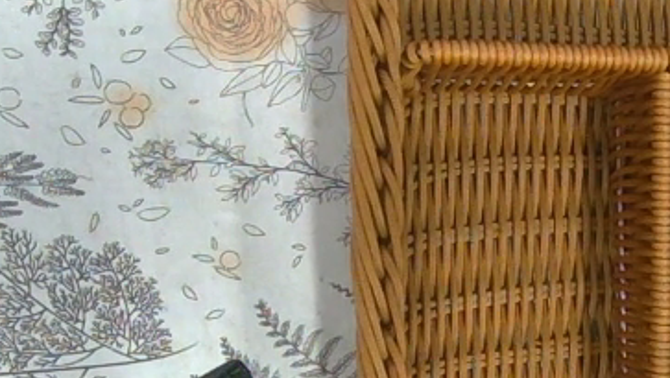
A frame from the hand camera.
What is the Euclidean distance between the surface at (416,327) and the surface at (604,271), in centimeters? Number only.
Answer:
8.0
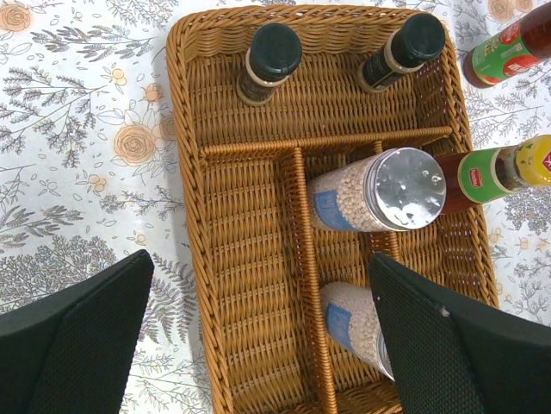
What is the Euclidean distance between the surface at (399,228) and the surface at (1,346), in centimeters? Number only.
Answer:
23.4
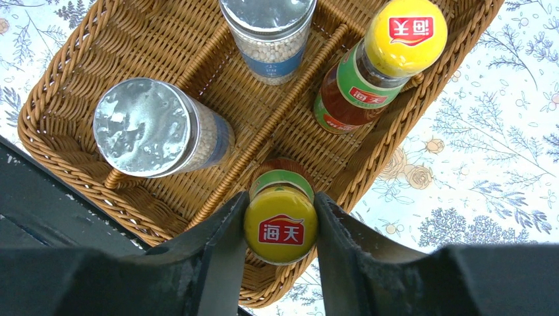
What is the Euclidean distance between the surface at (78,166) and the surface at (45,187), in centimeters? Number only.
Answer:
9.8
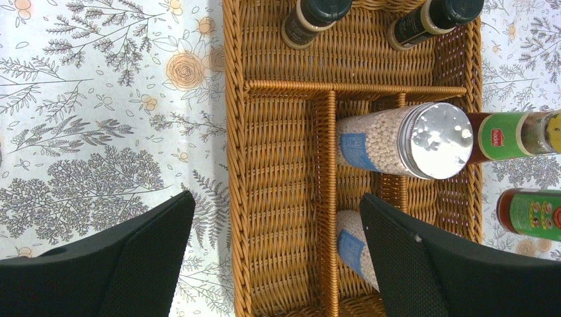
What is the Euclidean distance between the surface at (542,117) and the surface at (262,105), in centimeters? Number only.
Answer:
24.3
